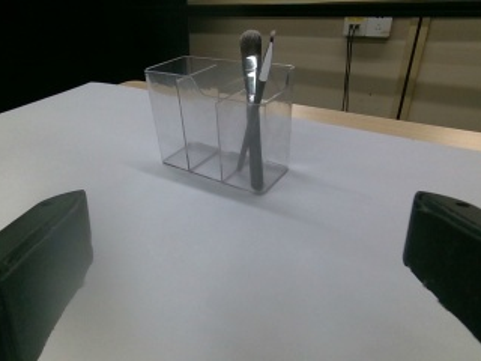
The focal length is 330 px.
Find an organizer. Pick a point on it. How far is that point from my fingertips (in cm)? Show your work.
Where the fingertips would meet: at (243, 198), depth ≈ 11.2 cm
Organizer: at (200, 119), depth ≈ 28.8 cm
Ahead = object depth − fingertip depth = 28.8 − 11.2 = 17.6 cm
Right of the fingertips ≈ -2.3 cm
Down from the fingertips ≈ -5.9 cm
Total distance = √(ahead² + right² + down²) = √(17.6² + (-2.3)² + (-5.9)²) = 18.7 cm
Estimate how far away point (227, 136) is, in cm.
27.8
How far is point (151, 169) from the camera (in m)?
0.348
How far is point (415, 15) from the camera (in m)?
0.870
